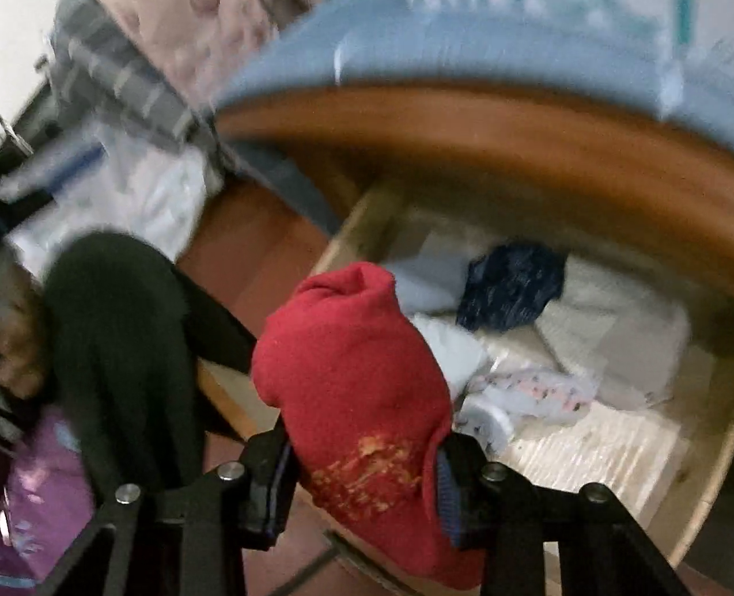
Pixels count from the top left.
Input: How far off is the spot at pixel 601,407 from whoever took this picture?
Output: around 22.7 centimeters
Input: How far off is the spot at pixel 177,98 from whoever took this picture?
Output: around 70.4 centimeters
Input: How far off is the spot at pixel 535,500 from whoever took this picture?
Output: around 6.4 centimeters
